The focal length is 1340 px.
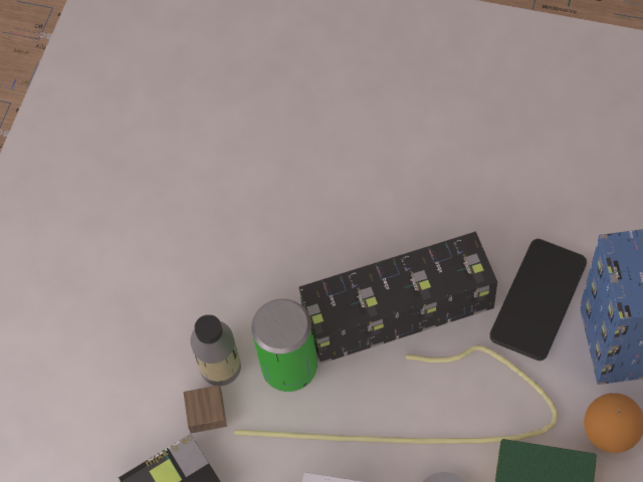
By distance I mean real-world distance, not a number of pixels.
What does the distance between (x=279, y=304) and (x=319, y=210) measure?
22.5cm

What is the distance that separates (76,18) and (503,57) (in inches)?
22.85

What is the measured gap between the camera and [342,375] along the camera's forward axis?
5.153 feet

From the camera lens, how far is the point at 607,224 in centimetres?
164.3

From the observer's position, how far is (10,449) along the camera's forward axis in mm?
1551

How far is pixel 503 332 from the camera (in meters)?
1.57

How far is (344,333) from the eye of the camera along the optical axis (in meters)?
1.52

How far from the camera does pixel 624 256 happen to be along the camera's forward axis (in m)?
1.42

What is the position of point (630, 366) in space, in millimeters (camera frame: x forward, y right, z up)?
(1505, 348, -141)

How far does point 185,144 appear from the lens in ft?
5.68

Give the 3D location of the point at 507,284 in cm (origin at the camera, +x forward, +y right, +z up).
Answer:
(161.3, 22.4, -5.3)

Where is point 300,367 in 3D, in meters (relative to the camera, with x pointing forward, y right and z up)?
(1.507, -0.023, -0.141)

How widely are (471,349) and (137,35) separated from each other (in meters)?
0.64

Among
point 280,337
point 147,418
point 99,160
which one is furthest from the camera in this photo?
point 99,160

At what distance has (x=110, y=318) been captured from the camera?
1.62 m

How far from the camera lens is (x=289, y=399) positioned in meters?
1.56

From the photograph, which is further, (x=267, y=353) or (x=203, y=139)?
(x=203, y=139)

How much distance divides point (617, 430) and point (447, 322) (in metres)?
0.24

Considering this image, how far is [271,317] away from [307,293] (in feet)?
0.26

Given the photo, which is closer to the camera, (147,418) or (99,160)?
(147,418)

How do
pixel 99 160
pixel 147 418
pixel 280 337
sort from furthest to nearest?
pixel 99 160, pixel 147 418, pixel 280 337

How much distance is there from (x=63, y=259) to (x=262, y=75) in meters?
0.36
